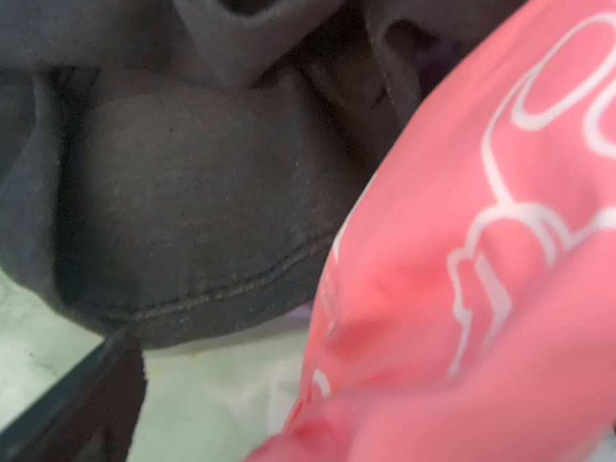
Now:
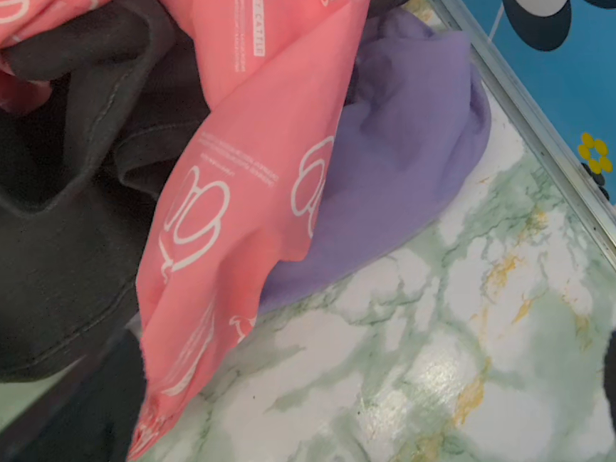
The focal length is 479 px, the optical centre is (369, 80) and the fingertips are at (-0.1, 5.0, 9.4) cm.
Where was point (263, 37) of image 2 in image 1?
out of view
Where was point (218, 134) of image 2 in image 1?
out of view
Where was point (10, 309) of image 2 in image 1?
[131, 219]
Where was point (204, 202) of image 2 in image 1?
out of view
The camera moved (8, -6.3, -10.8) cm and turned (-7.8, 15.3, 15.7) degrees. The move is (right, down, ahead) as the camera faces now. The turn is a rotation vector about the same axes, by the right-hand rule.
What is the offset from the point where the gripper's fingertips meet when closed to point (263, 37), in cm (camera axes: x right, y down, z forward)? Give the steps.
Match in image 1: out of view, so can't triangulate
Estimated depth ≈ 23.0 cm
Right of the camera ≈ -5.1 cm
Down from the camera ≈ -1.9 cm
Offset = (right, down, depth) - fingertips = (-5.1, -1.9, 23.0) - (-0.1, 5.0, 9.4) = (-5.0, -6.9, 13.6) cm
Is that point where the fingertips would close? no
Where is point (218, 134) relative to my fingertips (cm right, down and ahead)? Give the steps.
Match in image 1: out of view, so can't triangulate
Estimated depth ≈ 20.1 cm
Right of the camera = (x - centre x) · depth / focal length = (218 - 369) · 20.1 / 479 = -6.3 cm
Down from the camera = (y - centre y) · depth / focal length = (134 - 80) · 20.1 / 479 = 2.3 cm
Offset = (right, down, depth) - fingertips = (-6.3, 2.3, 20.1) - (-0.1, 5.0, 9.4) = (-6.2, -2.7, 10.7) cm
Is that point where the fingertips would close? no
